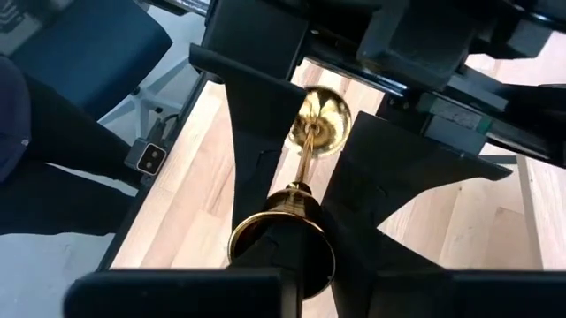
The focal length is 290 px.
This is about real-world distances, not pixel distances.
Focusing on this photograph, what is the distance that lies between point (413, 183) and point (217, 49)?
72mm

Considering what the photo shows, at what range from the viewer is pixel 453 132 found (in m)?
0.087

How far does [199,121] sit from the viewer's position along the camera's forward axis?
47.4 cm

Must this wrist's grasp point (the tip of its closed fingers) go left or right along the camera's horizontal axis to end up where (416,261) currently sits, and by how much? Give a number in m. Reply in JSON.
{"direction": "right", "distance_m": 0.017}

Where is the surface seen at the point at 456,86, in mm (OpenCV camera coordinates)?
(51, -22, 84)

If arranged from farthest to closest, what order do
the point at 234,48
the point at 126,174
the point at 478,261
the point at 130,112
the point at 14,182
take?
the point at 130,112, the point at 126,174, the point at 14,182, the point at 478,261, the point at 234,48

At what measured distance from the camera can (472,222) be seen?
1.178 ft

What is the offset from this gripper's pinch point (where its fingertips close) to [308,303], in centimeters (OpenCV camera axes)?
(2.0, 16.2, 25.5)

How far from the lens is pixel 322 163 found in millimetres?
415

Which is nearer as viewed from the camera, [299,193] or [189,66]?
[299,193]

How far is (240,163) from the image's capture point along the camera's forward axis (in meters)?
0.090

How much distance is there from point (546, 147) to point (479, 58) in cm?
40.9

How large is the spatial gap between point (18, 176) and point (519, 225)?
90.9cm

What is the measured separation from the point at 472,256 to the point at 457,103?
0.342m

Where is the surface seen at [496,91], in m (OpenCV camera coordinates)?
(0.071, -0.023, 0.094)

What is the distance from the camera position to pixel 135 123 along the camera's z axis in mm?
1384

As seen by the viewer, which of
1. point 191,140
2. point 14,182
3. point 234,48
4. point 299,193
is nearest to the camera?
point 234,48

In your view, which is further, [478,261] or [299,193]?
[478,261]

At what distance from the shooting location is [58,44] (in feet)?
3.213

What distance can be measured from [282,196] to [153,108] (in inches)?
58.02

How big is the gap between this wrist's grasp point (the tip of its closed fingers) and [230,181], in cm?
33.6

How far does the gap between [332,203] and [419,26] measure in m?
0.059

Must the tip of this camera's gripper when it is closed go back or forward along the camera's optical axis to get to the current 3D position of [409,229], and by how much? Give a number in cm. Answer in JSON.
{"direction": "forward", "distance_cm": 26.0}

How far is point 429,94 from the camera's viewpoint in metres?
0.087

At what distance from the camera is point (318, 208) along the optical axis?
9.8cm

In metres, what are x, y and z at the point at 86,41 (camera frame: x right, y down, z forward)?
(-0.671, -0.410, 0.963)

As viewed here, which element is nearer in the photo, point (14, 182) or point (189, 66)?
point (14, 182)
